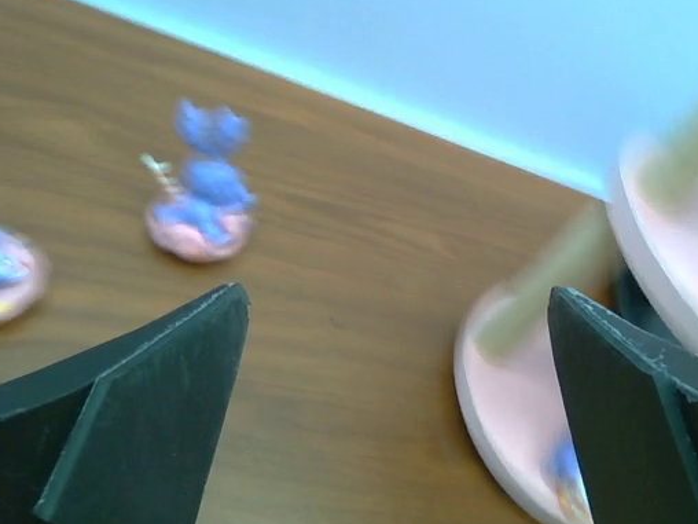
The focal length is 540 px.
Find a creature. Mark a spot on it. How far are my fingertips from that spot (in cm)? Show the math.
Where the fingertips would meet: pixel (396, 303), depth ≈ 14.8 cm
Creature: pixel (208, 193), depth ≈ 34.0 cm
Forward = object depth - fingertip depth = 34.0 - 14.8 = 19.2 cm
Right of the fingertips ≈ -13.1 cm
Down from the fingertips ≈ -3.8 cm
Distance = sqrt(forward^2 + right^2 + down^2) = sqrt(19.2^2 + (-13.1)^2 + (-3.8)^2) = 23.6 cm
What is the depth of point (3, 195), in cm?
32.1
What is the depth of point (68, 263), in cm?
31.2
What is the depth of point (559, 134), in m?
0.623
